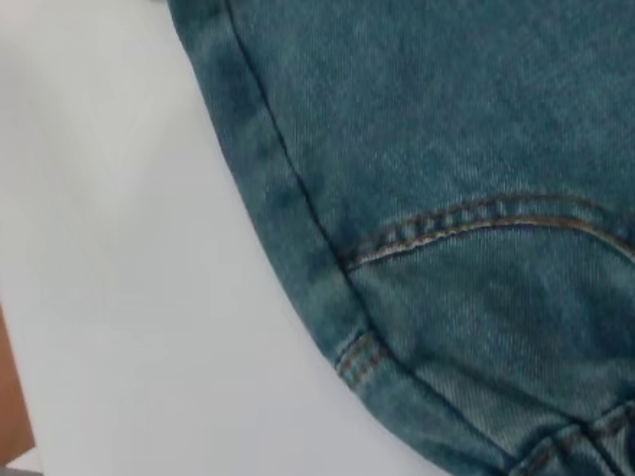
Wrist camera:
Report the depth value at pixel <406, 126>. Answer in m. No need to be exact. 0.29 m
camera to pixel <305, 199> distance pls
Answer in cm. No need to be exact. 30 cm
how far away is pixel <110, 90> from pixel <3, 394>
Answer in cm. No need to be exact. 96 cm
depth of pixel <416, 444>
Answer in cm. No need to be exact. 25 cm
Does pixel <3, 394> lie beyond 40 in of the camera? yep
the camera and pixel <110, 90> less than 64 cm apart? yep
